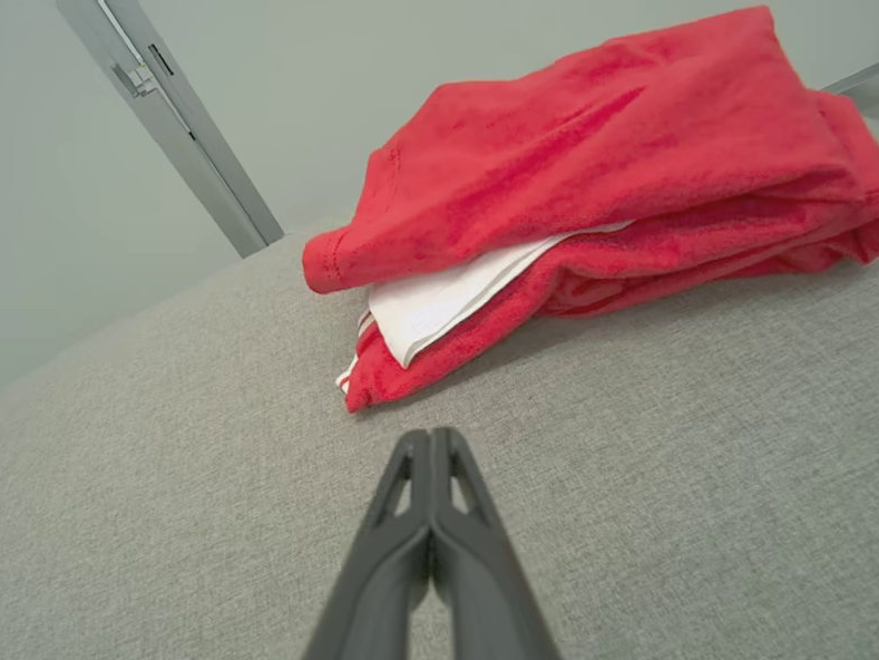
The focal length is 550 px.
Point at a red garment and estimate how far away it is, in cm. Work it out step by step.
Position in the image: (601, 188)
Opposite edges: (304, 276), (859, 114)
Span in the image = √((859 − 304)² + (276 − 114)²) = 578 px
True span ≈ 21.6 cm
Distance from the camera = focal length × true span / span in the image = 550 × 21.6 / 578 = 20.6 cm
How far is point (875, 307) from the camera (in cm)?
18.4
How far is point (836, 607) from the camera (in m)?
0.139
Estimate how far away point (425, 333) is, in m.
0.222
